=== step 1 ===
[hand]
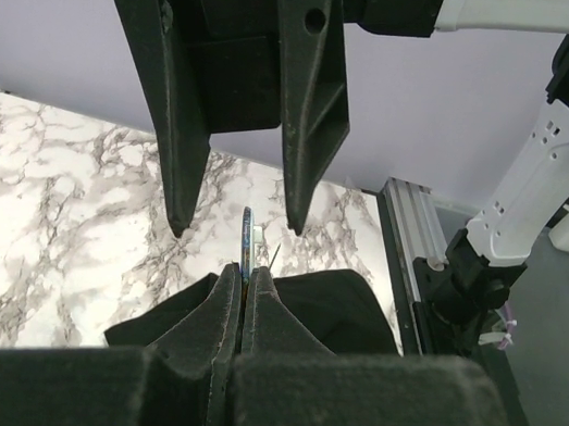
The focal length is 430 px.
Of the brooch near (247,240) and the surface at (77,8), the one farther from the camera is the surface at (77,8).
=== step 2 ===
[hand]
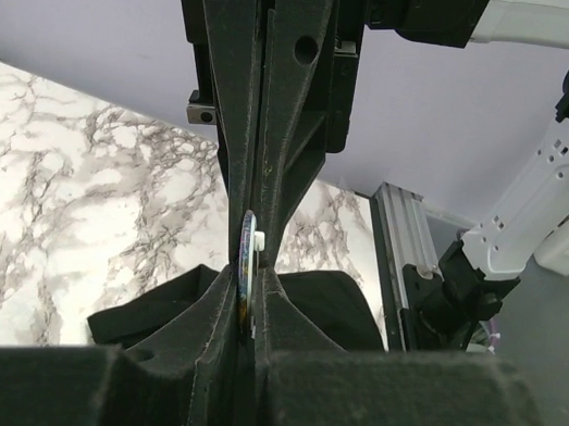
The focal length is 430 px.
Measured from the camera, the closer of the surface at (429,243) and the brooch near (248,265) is the brooch near (248,265).
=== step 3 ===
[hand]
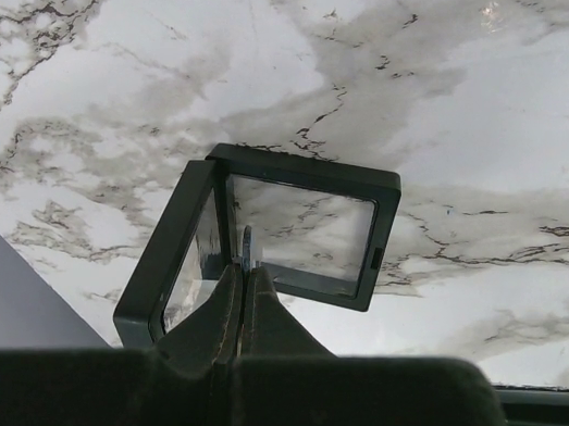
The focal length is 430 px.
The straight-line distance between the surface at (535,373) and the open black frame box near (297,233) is 0.132 meters.
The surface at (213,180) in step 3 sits 0.153 meters from the camera.
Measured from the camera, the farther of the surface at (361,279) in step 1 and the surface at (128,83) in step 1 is the surface at (128,83) in step 1.
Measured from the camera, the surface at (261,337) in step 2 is 0.085 meters away.
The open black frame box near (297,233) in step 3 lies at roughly 0.181 meters from the camera.
